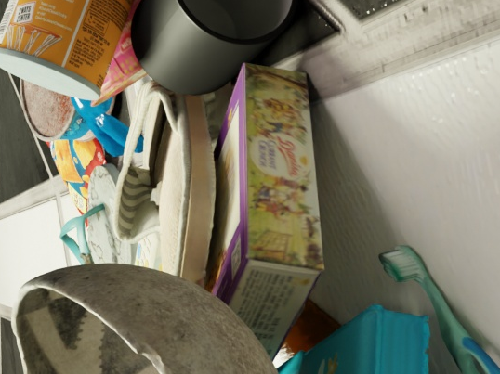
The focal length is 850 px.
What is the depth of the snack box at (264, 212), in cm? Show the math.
Edges: (285, 69), (268, 355)
Actual span ≈ 16.8 cm
Span in pixels = √((285 - 268)² + (355 - 69)²) = 287 px
Depth = focal length × actual span / span in pixels = 850 × 16.8 / 287 = 49.8 cm
